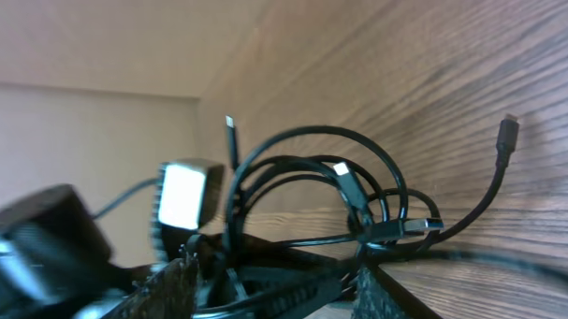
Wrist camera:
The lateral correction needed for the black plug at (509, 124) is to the right.
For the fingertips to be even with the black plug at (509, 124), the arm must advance 148 millimeters.
